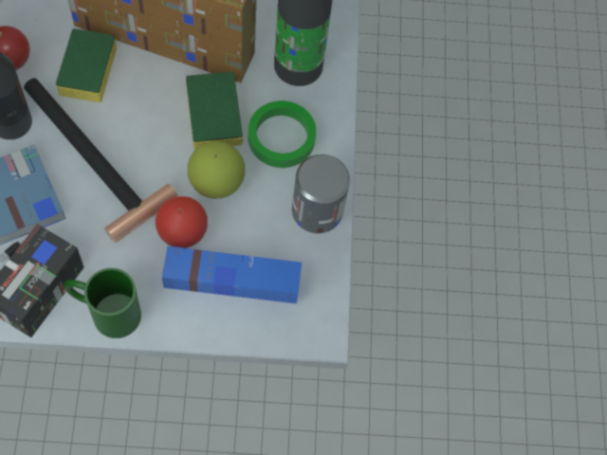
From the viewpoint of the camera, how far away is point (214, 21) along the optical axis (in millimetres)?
1492

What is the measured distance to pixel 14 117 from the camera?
1505mm

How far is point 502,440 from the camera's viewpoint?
2270 mm

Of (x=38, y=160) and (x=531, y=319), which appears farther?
(x=531, y=319)

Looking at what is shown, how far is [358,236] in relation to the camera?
8.017ft

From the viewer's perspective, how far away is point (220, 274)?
1445 mm

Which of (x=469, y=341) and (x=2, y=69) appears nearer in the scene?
(x=2, y=69)

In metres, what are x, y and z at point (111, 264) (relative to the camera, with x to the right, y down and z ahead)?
(-0.267, 0.052, 1.484)

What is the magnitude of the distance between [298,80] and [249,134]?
0.399 feet

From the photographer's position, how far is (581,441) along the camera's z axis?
2.279 meters

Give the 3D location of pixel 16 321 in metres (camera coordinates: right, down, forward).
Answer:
(-0.375, 0.123, 1.394)

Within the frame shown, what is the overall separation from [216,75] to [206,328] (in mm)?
387

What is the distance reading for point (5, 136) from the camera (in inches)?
60.78

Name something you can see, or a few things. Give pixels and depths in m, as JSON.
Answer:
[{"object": "sponge", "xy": [213, 108], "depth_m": 1.562}, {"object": "can", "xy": [320, 193], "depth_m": 1.426}]

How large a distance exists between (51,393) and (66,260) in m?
0.927

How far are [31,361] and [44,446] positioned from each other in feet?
0.615

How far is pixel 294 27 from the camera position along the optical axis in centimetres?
148.5

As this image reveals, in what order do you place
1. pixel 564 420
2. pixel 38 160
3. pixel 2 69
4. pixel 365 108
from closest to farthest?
1. pixel 2 69
2. pixel 38 160
3. pixel 564 420
4. pixel 365 108
